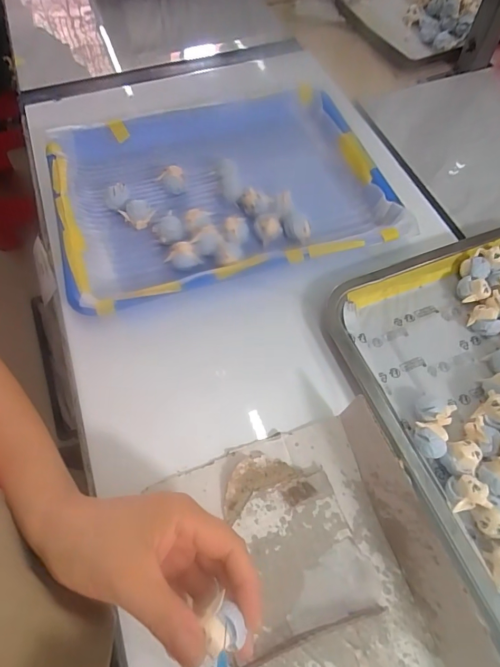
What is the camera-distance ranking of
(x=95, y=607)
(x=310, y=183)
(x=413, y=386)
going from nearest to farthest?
(x=95, y=607) → (x=413, y=386) → (x=310, y=183)

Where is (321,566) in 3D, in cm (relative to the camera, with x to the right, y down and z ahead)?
(4.9, 16.1, 28.8)

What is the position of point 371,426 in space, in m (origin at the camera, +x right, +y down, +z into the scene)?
(0.087, 0.067, 0.300)

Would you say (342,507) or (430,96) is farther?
(430,96)

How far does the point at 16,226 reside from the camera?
4.550 ft

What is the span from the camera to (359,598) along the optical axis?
279mm

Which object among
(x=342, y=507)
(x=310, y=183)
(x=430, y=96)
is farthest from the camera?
(x=430, y=96)

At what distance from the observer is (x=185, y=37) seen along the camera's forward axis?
929 millimetres

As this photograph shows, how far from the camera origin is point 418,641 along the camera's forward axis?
26.9cm

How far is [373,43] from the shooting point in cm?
63.5

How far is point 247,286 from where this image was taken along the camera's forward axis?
415 mm

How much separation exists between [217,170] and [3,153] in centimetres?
110.6

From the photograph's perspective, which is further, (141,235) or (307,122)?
(307,122)

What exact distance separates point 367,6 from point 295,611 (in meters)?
0.87

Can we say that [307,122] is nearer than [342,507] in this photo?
No

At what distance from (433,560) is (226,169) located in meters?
0.40

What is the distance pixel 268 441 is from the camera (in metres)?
0.33

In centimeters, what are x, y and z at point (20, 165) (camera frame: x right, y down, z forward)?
(-69.7, -51.0, 126.5)

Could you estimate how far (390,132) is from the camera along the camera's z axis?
526 mm

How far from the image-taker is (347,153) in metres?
0.47

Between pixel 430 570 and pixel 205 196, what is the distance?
15.00 inches

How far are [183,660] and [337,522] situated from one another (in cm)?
13.7

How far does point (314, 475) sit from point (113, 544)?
6.00 inches
